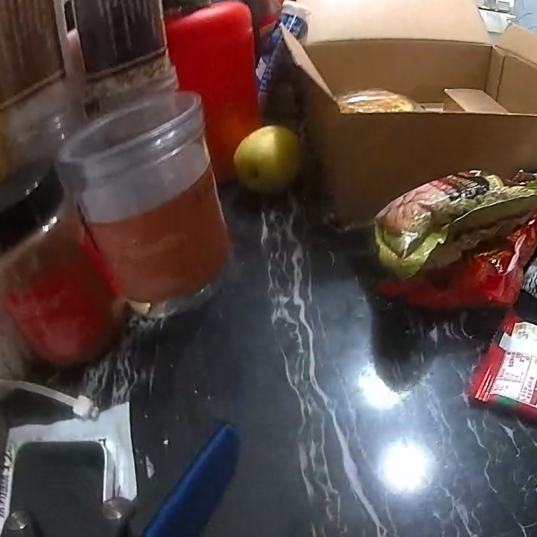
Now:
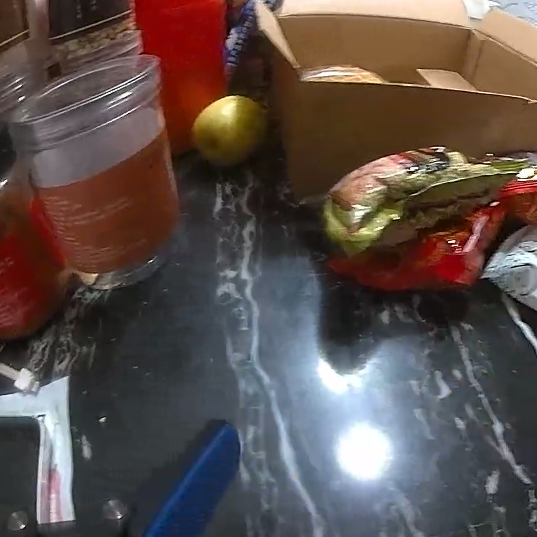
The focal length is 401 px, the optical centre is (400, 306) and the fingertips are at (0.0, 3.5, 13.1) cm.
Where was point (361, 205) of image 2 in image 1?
[409, 231]
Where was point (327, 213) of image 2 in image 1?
[378, 240]
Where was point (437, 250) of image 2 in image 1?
[481, 270]
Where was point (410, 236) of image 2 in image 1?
[456, 258]
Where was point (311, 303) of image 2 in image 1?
[363, 325]
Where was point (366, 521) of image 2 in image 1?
[426, 526]
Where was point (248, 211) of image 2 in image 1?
[294, 237]
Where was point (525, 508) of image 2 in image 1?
out of view
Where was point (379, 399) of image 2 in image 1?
[433, 413]
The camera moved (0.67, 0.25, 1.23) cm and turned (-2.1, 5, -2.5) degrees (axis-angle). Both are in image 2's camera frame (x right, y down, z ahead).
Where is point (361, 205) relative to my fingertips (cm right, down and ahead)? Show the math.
Same point in image 1: (409, 231)
Lens distortion: small
Without the rotation = (409, 231) rotated by (2.1, -5, 2.5) degrees = (378, 215)
Parallax in x = 378 − 361 = 17 px
Pixels from centre = 378 − 400 = -22 px
Depth = (focal length × move right − pixels from centre × move ahead) / parallax = (401 × 0.67 − (-22) × 1.23) / 17 = (268.67 − (-27.06)) / 17 = 295.73 / 17 = 17.4 cm
Right of the camera ≈ -1.8 cm
Down from the camera ≈ -4.5 cm
Offset = (right, down, depth) − fingertips = (-1.8, -4.5, 17.4) − (0.0, 3.5, 13.1) = (-1.8, -8.0, 4.3) cm
Between the fingers? no
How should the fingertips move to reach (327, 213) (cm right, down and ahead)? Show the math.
Same point in image 1: (378, 240)
Lens distortion: too large to triangulate
Depth ≈ 17.3 cm
Right of the camera ≈ -3.3 cm
Down from the camera ≈ -4.2 cm
Offset = (right, down, depth) − fingertips = (-3.3, -4.2, 17.3) − (0.0, 3.5, 13.1) = (-3.3, -7.7, 4.2) cm
Between the fingers? no
